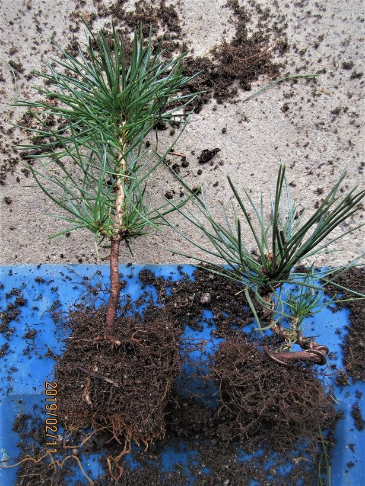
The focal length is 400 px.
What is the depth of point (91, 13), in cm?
28.4
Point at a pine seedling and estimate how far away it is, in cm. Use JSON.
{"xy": [106, 139], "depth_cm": 20.8}
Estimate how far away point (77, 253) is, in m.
0.27
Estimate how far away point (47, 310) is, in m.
0.26
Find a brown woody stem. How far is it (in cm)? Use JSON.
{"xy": [116, 243], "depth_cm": 21.3}
